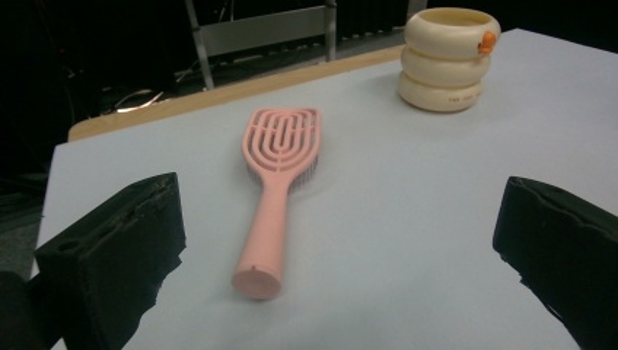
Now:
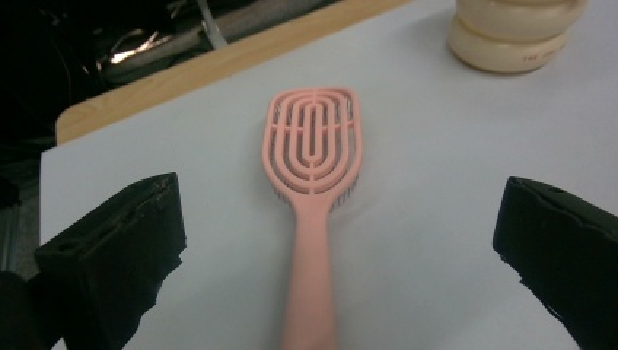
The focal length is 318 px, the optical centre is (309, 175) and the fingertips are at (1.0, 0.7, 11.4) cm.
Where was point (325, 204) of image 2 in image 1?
[288, 178]
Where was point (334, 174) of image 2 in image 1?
[296, 158]
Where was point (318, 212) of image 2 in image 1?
[281, 183]
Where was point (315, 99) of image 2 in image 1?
[288, 114]
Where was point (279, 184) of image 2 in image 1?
[253, 164]
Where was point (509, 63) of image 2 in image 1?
[439, 103]
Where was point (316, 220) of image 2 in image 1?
[278, 189]
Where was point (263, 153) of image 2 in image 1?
[243, 143]
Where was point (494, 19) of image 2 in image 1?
[426, 70]
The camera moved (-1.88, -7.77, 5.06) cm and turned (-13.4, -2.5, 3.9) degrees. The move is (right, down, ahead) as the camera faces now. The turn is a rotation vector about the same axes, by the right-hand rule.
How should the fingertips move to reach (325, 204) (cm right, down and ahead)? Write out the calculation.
Match in image 1: (288, 178)
Lens distortion: small
Corrected for the turn = (288, 178) rotated by (13.4, 2.5, -3.9) degrees = (299, 104)
Shift in y = 104 - 204 = -100 px
Pixels from centre = 104 - 175 = -71 px
Depth = (focal length · move down - pixels from centre · move ahead) / shift = (318 · (-7.77) - (-71) · 5.06) / (-100) = (-2470.86 - (-359.26)) / (-100) = -2111.6 / (-100) = 21.1 cm
Right of the camera = (x - centre x) · depth / focal length = (325 - 309) · 21.1 / 318 = 1.1 cm
Down from the camera = (y - centre y) · depth / focal length = (204 - 175) · 21.1 / 318 = 1.9 cm
From the fingertips = (right, down, depth) - fingertips = (1.1, 1.9, 21.1) - (1.0, 0.7, 11.4) = (0.1, 1.2, 9.7) cm
Between the fingers? no
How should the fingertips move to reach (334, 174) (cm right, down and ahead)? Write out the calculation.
Match in image 1: (296, 158)
Lens distortion: small
Corrected for the turn = (296, 158) rotated by (13.4, 2.5, -3.9) degrees = (306, 82)
Shift in y = 82 - 174 = -92 px
Pixels from centre = 82 - 175 = -93 px
Depth = (focal length · move down - pixels from centre · move ahead) / shift = (318 · (-7.77) - (-93) · 5.06) / (-92) = (-2470.86 - (-470.58)) / (-92) = -2000.28 / (-92) = 21.7 cm
Right of the camera = (x - centre x) · depth / focal length = (334 - 309) · 21.7 / 318 = 1.7 cm
Down from the camera = (y - centre y) · depth / focal length = (174 - 175) · 21.7 / 318 = -0.1 cm
From the fingertips = (right, down, depth) - fingertips = (1.7, -0.1, 21.7) - (1.0, 0.7, 11.4) = (0.7, -0.8, 10.3) cm
Between the fingers? no
